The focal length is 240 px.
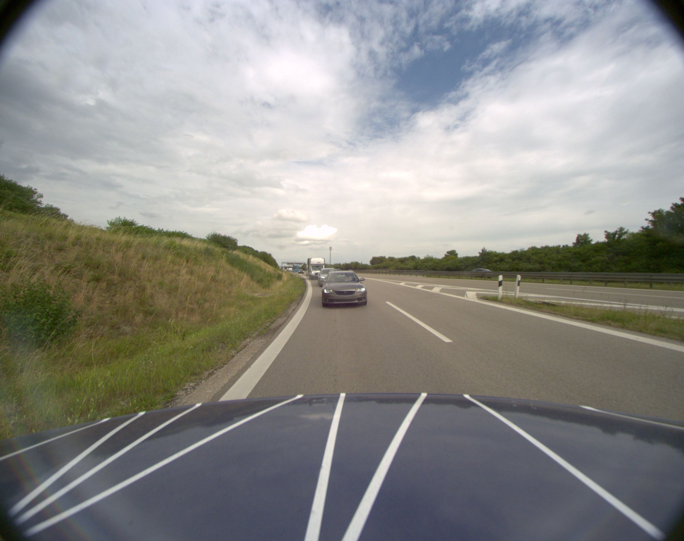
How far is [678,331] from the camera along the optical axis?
508cm

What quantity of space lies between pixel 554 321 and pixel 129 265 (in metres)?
14.8

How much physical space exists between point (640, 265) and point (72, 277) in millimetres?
47320

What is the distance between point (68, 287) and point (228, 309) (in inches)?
224

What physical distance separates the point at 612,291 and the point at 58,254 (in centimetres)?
2503

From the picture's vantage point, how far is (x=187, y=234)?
35016mm

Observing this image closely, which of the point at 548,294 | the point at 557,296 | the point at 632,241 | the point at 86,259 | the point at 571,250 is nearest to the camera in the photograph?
the point at 86,259

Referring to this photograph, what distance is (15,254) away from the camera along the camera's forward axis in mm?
6616

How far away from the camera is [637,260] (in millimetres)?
29056

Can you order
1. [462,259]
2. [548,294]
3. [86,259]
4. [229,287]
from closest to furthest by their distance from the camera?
1. [86,259]
2. [548,294]
3. [229,287]
4. [462,259]

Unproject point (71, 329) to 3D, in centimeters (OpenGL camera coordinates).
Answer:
(-567, -116, -502)

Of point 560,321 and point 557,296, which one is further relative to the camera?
point 557,296

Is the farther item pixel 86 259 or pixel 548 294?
pixel 548 294

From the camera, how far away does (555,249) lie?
127 ft

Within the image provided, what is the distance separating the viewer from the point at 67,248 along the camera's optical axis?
327 inches

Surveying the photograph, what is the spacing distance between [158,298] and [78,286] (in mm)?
2217

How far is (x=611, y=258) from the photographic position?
31.8 metres

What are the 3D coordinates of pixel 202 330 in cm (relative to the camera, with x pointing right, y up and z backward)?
(-480, -195, -815)

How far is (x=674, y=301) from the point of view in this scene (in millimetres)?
9670

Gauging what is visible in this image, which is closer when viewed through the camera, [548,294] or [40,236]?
[40,236]

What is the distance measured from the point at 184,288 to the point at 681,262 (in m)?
44.8

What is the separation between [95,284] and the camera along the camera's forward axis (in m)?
7.52

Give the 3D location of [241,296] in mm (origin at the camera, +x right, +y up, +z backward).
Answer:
(-5990, -1375, -14140)
